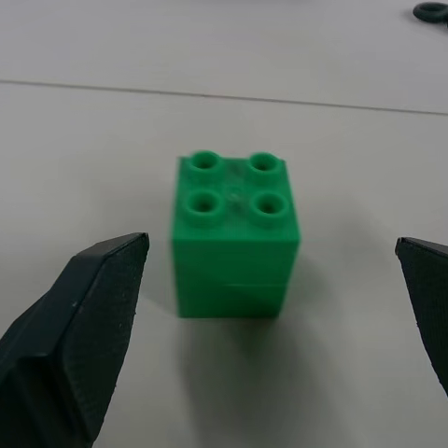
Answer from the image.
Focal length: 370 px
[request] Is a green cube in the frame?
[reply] yes
